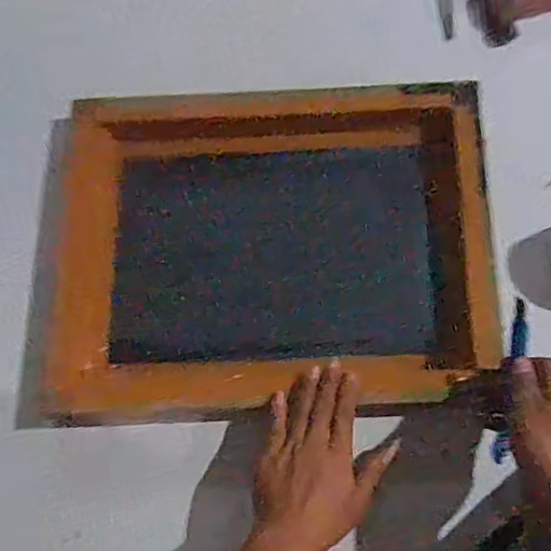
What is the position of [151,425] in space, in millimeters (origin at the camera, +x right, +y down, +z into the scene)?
(-124, 152, 617)

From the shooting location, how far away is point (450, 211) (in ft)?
2.071

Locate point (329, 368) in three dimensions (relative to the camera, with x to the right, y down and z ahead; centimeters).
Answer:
(5.2, 9.1, 58.4)

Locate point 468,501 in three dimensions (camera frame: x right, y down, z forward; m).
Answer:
(0.164, 0.193, 0.492)

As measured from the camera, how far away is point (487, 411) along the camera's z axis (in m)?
0.526

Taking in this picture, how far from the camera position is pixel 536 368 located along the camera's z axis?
0.511m

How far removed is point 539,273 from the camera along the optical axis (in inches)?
24.62

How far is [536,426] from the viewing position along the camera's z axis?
490 millimetres

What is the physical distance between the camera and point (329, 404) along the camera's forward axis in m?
0.567

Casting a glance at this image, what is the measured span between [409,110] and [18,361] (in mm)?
490

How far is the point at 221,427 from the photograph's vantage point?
61.6cm

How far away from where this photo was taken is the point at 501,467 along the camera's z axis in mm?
492

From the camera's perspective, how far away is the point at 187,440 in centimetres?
61.2
